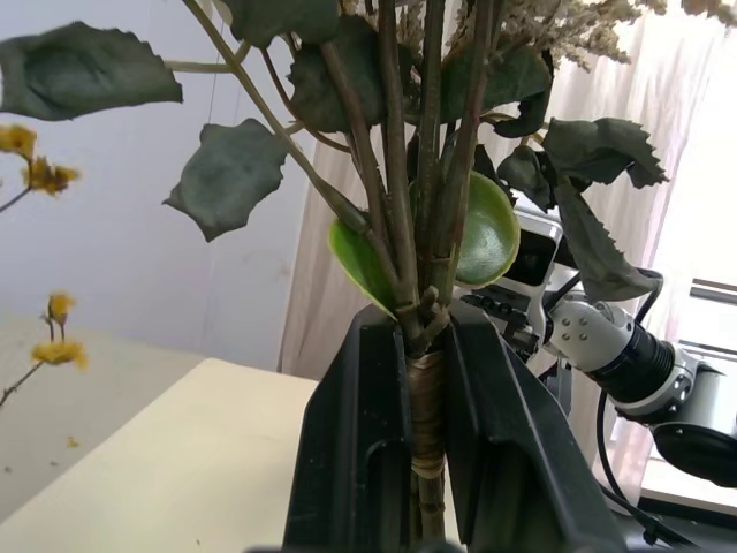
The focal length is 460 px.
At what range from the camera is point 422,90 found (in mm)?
83

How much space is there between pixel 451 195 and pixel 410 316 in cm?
2.4

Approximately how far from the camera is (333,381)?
7.2 cm

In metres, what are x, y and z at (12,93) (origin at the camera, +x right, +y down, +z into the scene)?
(-0.072, -0.037, 0.089)

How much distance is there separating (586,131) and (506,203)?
0.099 ft

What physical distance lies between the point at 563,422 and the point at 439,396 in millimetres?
23

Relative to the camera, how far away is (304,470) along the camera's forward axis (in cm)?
6.1

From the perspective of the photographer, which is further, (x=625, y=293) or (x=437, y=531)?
(x=625, y=293)

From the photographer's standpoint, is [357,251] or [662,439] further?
[662,439]

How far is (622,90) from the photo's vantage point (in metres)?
1.07

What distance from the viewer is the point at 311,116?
0.08 meters

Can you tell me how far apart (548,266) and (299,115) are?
0.21 metres

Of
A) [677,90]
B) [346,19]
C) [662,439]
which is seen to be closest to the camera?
[346,19]

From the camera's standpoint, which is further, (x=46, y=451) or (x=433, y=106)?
(x=46, y=451)

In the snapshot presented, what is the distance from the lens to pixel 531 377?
0.07m

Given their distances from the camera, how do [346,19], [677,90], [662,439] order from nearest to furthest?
[346,19], [662,439], [677,90]

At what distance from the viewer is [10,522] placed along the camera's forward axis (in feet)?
1.04

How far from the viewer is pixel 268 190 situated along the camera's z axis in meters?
0.09

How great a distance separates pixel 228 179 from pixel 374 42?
38 millimetres

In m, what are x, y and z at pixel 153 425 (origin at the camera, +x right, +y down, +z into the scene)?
(-0.230, 0.156, 0.476)

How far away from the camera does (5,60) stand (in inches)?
3.39

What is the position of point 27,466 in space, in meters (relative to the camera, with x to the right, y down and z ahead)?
(-0.290, 0.158, 0.376)

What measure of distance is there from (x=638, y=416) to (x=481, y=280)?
33.0 centimetres
